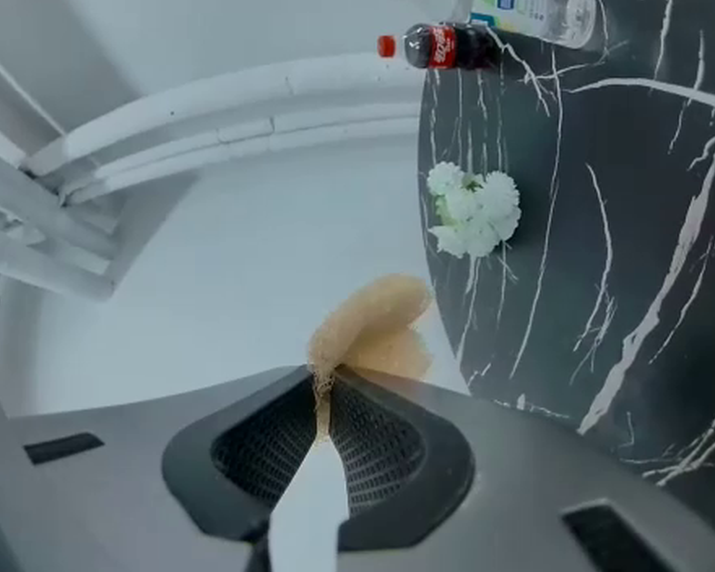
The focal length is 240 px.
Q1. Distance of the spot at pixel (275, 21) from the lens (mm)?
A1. 379 mm

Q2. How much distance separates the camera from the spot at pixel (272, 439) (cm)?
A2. 7.9 cm

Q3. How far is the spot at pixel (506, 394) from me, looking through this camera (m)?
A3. 0.400 m

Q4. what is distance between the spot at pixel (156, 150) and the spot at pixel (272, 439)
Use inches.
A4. 31.9 in

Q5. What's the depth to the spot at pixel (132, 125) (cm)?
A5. 38.8 cm

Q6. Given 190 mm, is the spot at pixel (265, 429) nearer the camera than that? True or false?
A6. true

